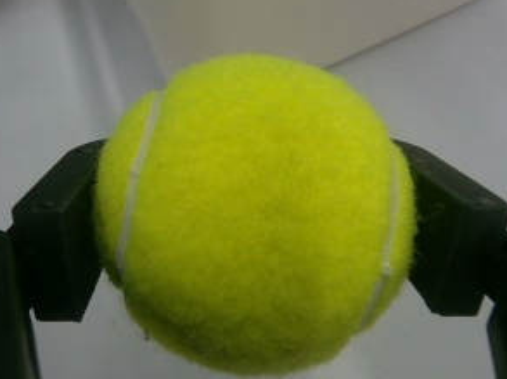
Confirm or deny: the tennis ball is wider than 100 mm. Format: JSON

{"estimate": false}

Find the depth of the tennis ball. Give it in mm. Format: JSON

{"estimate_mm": 62}

